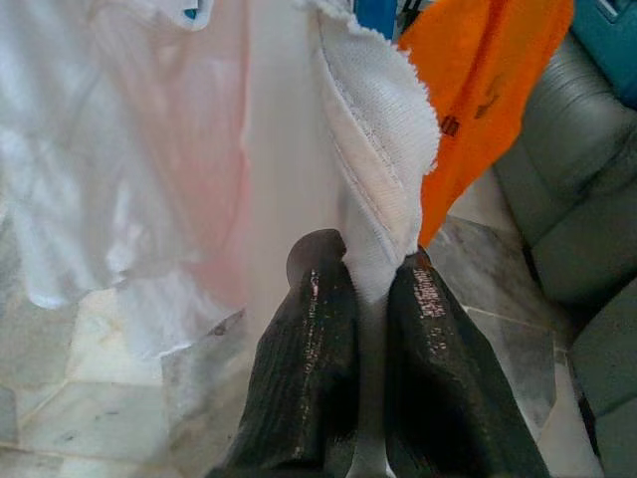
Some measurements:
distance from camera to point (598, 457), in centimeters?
80.8 cm
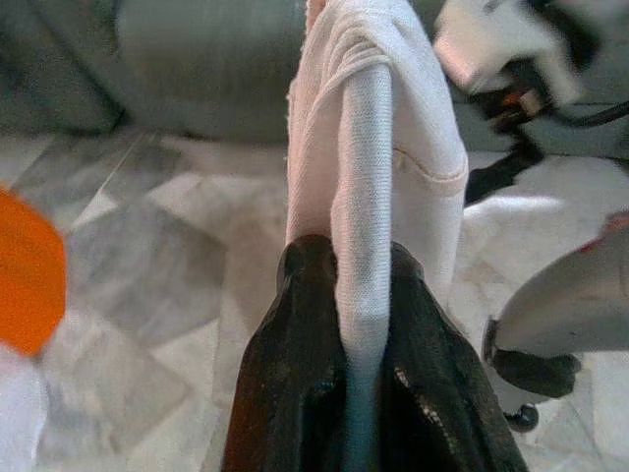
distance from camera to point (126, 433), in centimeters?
82.3 cm
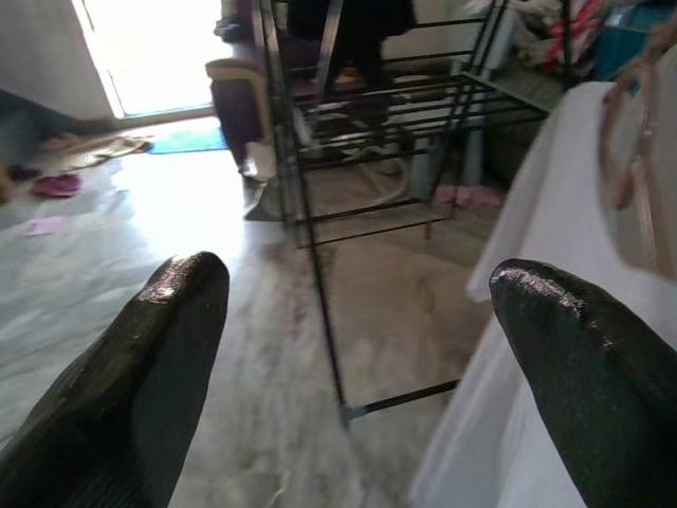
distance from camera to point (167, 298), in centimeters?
7.5 cm
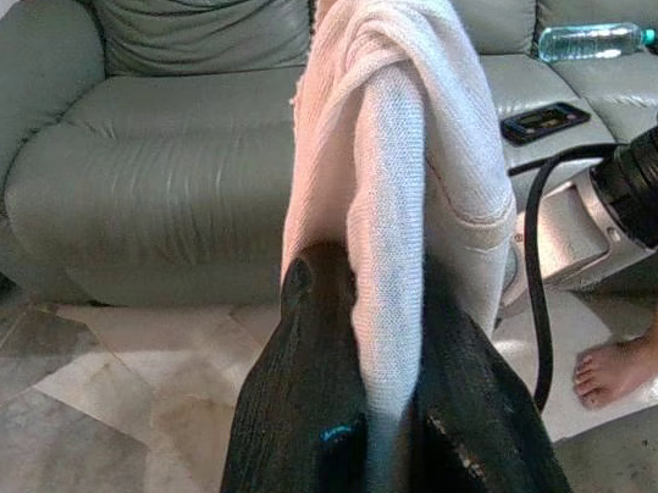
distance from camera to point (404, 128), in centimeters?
6.2 cm
